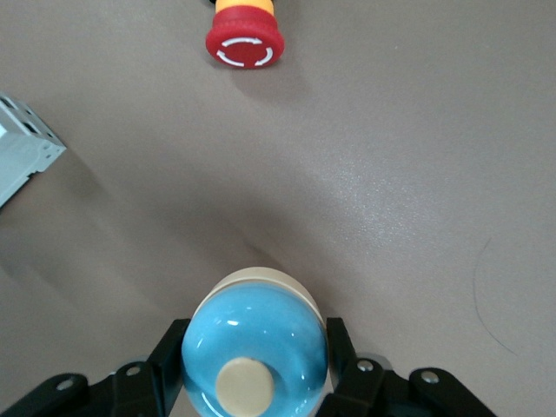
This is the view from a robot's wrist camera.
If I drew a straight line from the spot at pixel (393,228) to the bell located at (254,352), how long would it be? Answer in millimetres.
The Euclidean distance from the spot at pixel (393,228) to the bell located at (254,352) measures 104 mm.

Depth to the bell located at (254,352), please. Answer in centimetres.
The distance between the lens and the bell located at (254,352) is 11.6 cm.

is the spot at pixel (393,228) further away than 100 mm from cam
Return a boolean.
true

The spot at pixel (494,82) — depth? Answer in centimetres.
Relative to the camera, the spot at pixel (494,82) sits at a depth of 17.6 cm.

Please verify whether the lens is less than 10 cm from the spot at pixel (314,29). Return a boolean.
false

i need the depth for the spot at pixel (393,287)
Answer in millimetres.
The spot at pixel (393,287) lies at roughly 183 mm from the camera.

